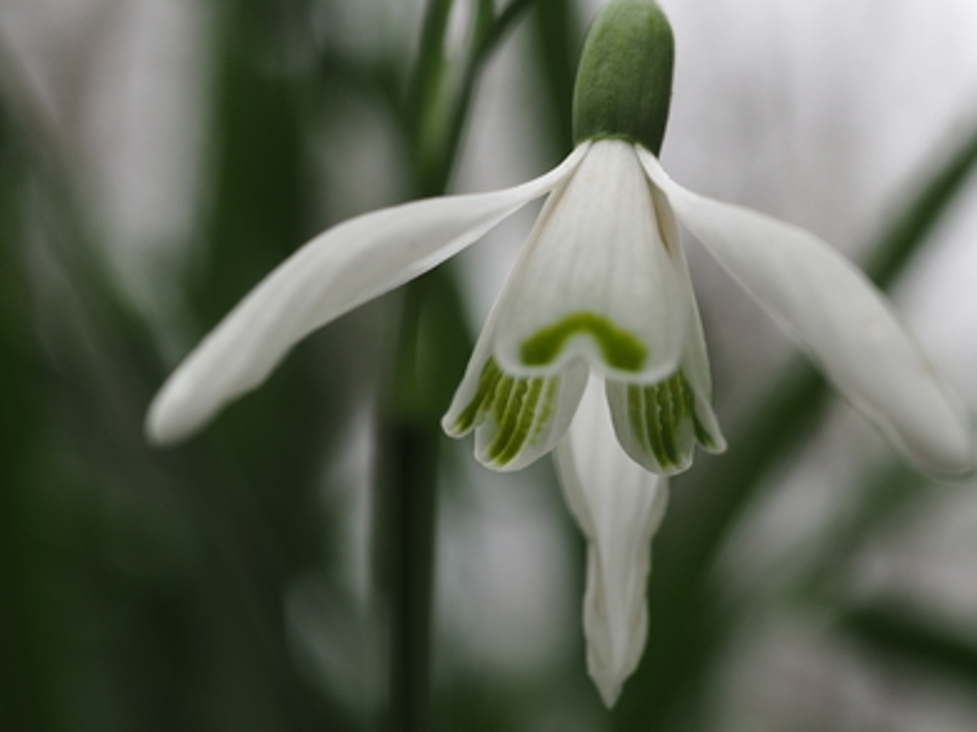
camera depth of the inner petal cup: 7cm
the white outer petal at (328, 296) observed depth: 7cm
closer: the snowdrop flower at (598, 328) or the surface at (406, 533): the snowdrop flower at (598, 328)
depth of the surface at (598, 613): 8cm
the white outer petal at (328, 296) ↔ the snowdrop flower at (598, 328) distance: 1cm
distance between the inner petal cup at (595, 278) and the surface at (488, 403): 1cm
